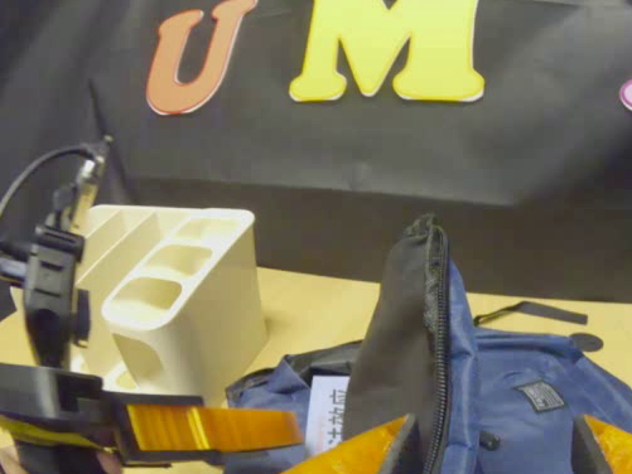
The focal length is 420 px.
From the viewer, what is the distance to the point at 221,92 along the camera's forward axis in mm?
790

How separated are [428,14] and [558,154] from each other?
0.35 meters

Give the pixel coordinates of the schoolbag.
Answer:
(530, 467)

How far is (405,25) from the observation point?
1.896ft

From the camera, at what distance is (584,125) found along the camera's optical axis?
453 millimetres

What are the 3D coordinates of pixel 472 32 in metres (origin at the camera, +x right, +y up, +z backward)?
(0.206, 0.371, -0.523)

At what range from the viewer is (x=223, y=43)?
0.78m

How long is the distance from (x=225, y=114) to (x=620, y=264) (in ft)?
2.68

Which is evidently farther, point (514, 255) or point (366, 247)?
point (366, 247)

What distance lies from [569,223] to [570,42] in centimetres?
32.8

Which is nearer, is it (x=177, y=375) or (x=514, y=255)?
(x=177, y=375)

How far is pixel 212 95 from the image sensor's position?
0.80 metres

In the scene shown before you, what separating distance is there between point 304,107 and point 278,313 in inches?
15.68

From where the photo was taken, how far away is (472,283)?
2.094 ft

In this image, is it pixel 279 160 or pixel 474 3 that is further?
pixel 279 160

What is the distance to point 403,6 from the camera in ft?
1.88

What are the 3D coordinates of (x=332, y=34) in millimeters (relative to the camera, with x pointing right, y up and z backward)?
(-12, 405, -649)

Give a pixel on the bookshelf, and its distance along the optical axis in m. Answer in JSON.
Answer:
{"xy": [182, 303], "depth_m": 0.380}

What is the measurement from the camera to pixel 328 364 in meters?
0.42
